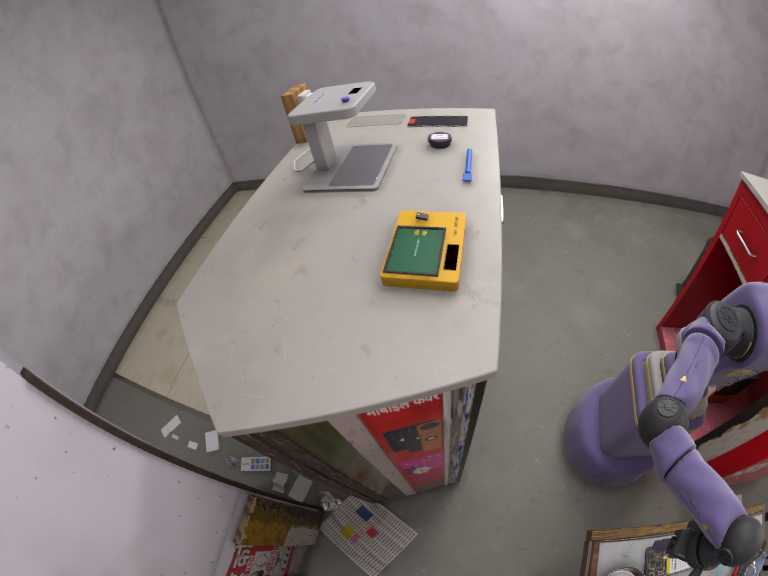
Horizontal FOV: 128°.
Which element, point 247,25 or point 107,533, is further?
point 247,25

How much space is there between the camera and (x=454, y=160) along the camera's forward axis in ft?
2.257

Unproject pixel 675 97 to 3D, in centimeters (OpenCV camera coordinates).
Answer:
(179.0, -117.0, 133.5)

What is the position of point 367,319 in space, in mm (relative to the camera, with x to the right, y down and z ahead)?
(-22, 42, 459)

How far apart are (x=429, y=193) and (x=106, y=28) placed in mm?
2452

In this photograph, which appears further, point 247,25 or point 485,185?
point 247,25

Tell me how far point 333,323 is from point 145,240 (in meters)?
2.238

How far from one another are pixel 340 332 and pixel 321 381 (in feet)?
0.241

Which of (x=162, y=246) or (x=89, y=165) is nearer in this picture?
(x=89, y=165)

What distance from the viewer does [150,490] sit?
0.440 meters

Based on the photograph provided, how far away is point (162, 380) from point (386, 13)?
247.5 cm

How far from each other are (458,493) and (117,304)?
7.374 feet

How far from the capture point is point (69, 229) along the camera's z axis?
1390 mm

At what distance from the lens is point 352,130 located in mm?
876

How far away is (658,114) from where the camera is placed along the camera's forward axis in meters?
1.471

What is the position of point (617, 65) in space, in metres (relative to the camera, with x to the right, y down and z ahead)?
(1.346, -1.282, 1.363)

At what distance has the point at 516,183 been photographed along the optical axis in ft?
7.250

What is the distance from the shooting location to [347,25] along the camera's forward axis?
63.71 inches

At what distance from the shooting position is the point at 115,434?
0.385 metres

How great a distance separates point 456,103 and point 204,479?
219.0cm

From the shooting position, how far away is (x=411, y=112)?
0.902m

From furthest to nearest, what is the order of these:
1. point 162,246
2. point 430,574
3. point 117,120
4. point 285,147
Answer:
point 285,147, point 162,246, point 117,120, point 430,574

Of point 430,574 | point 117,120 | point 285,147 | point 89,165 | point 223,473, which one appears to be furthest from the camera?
point 285,147
